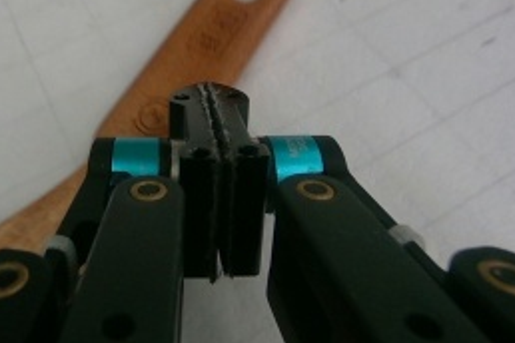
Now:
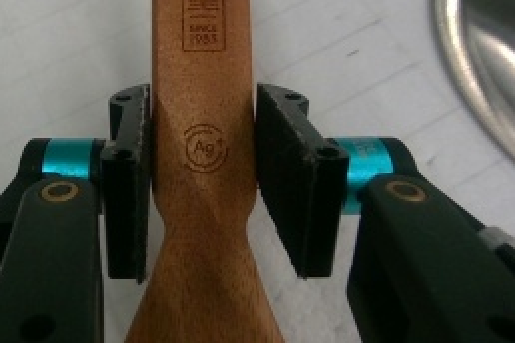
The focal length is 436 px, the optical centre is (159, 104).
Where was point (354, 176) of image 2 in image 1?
on the gripper
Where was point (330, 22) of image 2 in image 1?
[454, 11]
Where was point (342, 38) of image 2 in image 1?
[472, 26]
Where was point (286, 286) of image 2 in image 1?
hidden
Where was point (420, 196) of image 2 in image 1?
on the gripper
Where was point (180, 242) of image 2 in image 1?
moved
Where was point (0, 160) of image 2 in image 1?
hidden
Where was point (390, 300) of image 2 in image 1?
on the gripper
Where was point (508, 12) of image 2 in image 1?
out of view
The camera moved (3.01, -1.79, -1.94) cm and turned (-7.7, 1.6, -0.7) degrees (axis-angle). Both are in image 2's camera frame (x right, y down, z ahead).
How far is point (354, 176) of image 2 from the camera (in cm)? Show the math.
In image 1: it moves with the camera, so can't triangulate
Estimated depth ≈ 7.5 cm
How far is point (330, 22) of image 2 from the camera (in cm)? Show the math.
In image 1: (454, 11)
Lens distortion: small
Without the rotation = (454, 11) rotated by (7.7, -1.6, 0.7) degrees = (449, -46)
Parallax in x = 449 − 330 = 119 px
Pixels from centre = 449 − 159 = 290 px
Depth = (focal length × move right − pixels from centre × move ahead) ÷ parallax = (436 × 3.01 − 290 × (-1.94)) ÷ 119 = (1312.36 − (-562.6)) ÷ 119 = 1874.96 ÷ 119 = 15.8 cm
